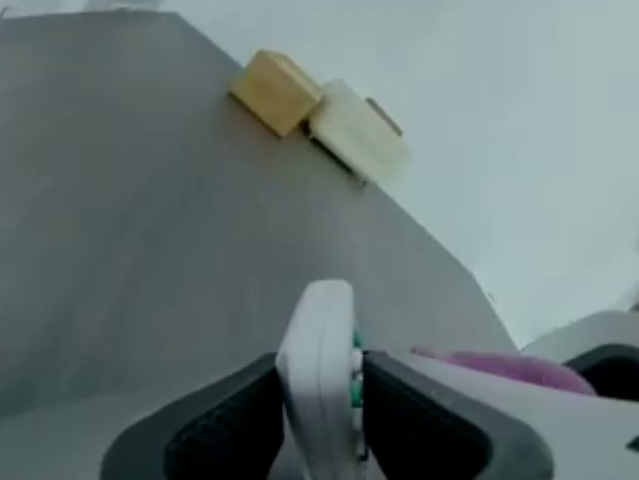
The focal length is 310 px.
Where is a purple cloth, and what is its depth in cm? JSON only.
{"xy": [524, 369], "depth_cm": 8.5}
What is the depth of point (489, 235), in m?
0.960
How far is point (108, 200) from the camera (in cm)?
15.9
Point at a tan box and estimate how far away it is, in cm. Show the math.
Pixel: (277, 91)
Opposite edges: (248, 66), (305, 116)
Size in pixels = sqrt((305 - 248)^2 + (116 - 66)^2) = 76 px
True size ≈ 11.4 cm
Distance from the camera = focal length * true size / size in pixels = 310 * 11.4 / 76 = 46.5 cm
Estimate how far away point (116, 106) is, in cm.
22.0
